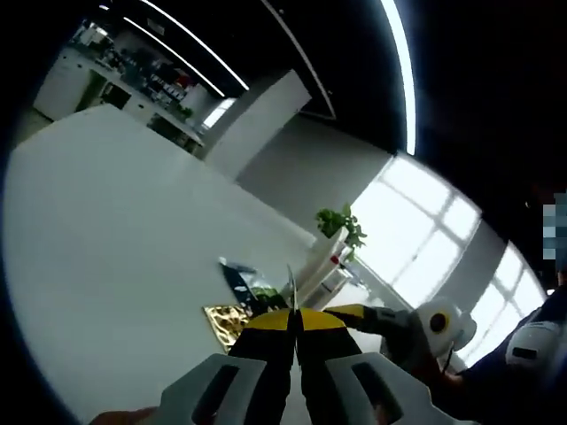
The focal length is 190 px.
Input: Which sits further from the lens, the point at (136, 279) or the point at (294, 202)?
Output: point at (294, 202)
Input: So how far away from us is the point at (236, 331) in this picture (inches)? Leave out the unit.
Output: 7.5
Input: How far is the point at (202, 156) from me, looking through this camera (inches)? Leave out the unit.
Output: 92.2
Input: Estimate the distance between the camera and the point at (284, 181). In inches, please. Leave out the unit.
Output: 124.5
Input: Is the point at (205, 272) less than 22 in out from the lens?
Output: Yes.
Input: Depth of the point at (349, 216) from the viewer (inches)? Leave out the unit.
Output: 45.5
